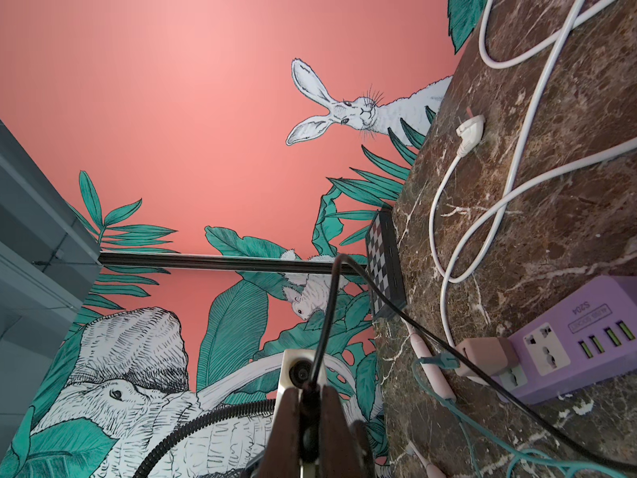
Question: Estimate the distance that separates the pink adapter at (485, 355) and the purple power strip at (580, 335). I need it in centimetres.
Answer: 7.5 centimetres.

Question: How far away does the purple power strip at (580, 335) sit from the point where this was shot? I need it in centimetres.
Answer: 21.7 centimetres.

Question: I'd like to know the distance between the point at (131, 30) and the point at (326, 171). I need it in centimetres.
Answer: 44.4 centimetres.

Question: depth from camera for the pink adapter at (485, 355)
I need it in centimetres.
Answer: 26.7 centimetres.

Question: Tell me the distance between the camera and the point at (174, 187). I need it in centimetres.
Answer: 69.7 centimetres.

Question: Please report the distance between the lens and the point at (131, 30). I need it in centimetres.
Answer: 45.3 centimetres.

